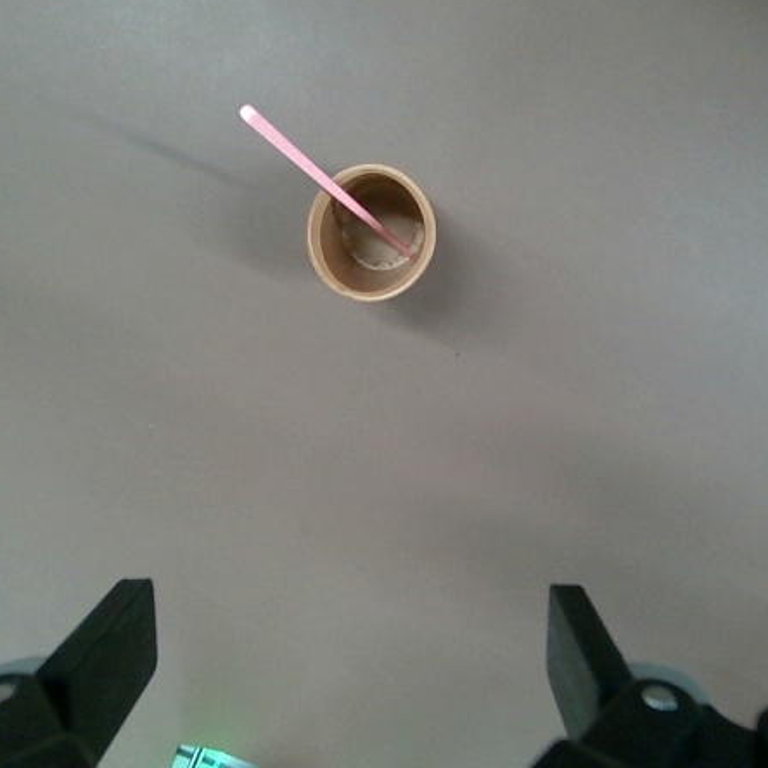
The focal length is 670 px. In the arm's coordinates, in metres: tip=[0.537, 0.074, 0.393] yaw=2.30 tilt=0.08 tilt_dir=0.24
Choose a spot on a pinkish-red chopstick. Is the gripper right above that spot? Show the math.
Pinkish-red chopstick: pixel (322, 180)
Where the gripper would land: (402, 338)
Error right in the image ~ -0.044 m
Error up in the image ~ 0.119 m
Image right, in the arm's axes = (cos(yaw), sin(yaw)) = (cos(2.30), sin(2.30)) = (-0.666, 0.746)
Image up, in the arm's axes = (-sin(yaw), cos(yaw)) = (-0.746, -0.666)
Move = error right * image right + error up * image up = -0.044 * (-0.666, 0.746) + 0.119 * (-0.746, -0.666) = (-0.059, -0.112) m
Goal = tip + move = (0.537, 0.074) + (-0.059, -0.112) = (0.478, -0.038) m
Length of the move = sqrt((-0.059)**2 + (-0.112)**2) = 0.127 m
Lined up (within 0.02 m)? 0.127 >= 0.02, so no
